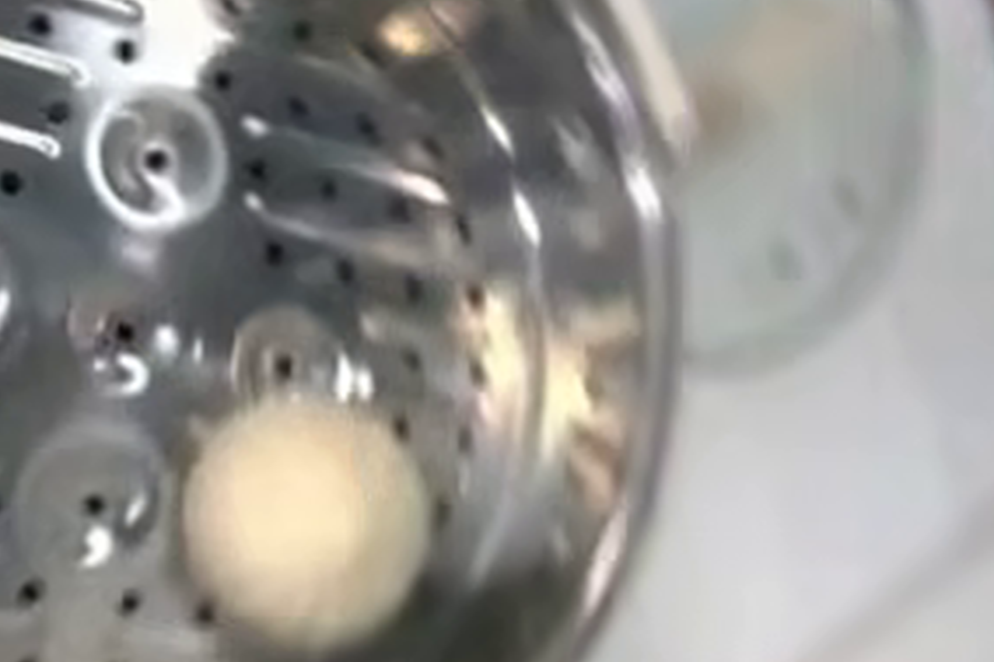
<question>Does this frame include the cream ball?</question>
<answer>Yes</answer>
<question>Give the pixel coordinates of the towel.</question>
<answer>I don't see any towel in this image.</answer>
